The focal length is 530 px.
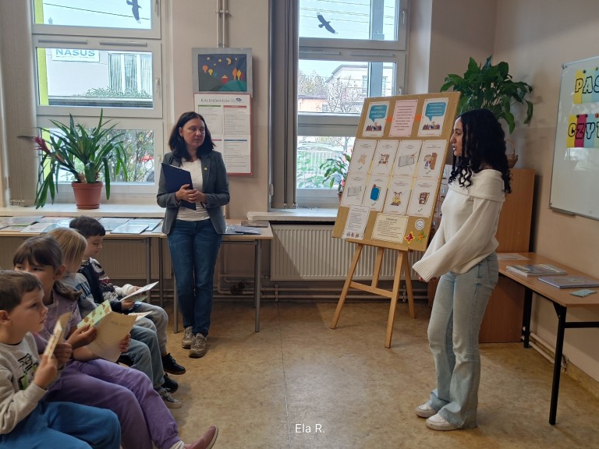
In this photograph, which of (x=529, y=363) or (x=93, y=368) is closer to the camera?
(x=93, y=368)

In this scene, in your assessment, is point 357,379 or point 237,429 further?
point 357,379

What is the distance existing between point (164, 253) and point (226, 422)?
2085mm

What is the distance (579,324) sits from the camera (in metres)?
2.54

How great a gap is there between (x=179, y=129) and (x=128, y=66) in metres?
1.45

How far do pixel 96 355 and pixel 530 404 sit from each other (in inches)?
86.8

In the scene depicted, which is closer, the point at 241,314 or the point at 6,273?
the point at 6,273

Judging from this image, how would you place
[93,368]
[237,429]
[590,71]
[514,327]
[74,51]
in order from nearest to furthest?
1. [93,368]
2. [237,429]
3. [590,71]
4. [514,327]
5. [74,51]

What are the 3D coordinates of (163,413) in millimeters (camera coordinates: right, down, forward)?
(-541, 752, 2119)

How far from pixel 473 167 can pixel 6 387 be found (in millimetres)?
1982

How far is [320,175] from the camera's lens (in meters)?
4.77

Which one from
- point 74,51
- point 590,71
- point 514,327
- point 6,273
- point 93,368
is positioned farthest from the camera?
point 74,51

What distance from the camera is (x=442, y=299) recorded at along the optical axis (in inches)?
98.0

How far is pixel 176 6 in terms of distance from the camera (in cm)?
408

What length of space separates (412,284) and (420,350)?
1.05 metres

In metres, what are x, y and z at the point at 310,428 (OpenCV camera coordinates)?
(0.06, 0.98, 2.54)

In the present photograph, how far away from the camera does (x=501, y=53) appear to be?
420 cm

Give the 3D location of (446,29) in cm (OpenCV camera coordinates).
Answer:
(119, -157, 425)

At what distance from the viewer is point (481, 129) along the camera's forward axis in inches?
94.1

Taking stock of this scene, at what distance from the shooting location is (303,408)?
272 centimetres

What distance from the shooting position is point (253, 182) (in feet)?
14.2

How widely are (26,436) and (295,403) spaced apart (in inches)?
57.3

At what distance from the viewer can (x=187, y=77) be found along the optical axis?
4156 millimetres
